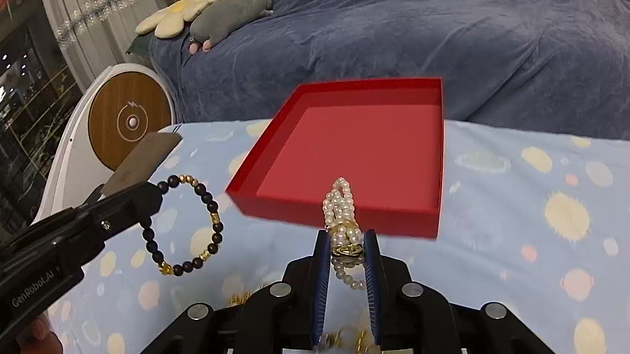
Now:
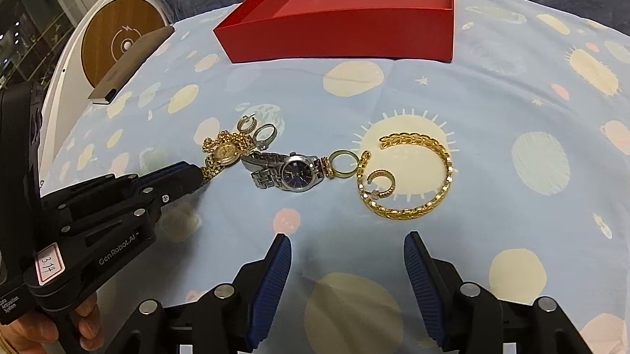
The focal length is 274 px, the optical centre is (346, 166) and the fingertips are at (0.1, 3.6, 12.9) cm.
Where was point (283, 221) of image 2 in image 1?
out of view
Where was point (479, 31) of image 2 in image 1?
[465, 194]
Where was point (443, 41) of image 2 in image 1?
[430, 228]
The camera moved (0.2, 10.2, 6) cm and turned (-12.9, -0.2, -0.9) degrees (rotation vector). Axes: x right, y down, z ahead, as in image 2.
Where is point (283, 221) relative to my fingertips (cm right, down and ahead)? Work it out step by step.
Match in image 1: out of view, so can't triangulate
Depth by eye: about 16.2 cm
Right of the camera = (x - centre x) * depth / focal length = (283 - 346) * 16.2 / 274 = -3.7 cm
Down from the camera = (y - centre y) * depth / focal length = (221 - 166) * 16.2 / 274 = 3.3 cm
From the fingertips = (right, down, depth) - fingertips = (-3.7, 3.3, 16.2) - (0.1, 3.6, 12.9) = (-3.8, -0.3, 3.3) cm
Between the fingers? no
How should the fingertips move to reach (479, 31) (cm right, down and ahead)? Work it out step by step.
Match in image 1: (465, 194)
Lens distortion: too large to triangulate
Depth by eye: about 22.2 cm
Right of the camera: about 13.1 cm
Down from the camera: about -13.3 cm
From the fingertips = (right, down, depth) - fingertips = (13.1, -13.3, 22.2) - (0.1, 3.6, 12.9) = (13.0, -16.9, 9.3) cm
Between the fingers? no
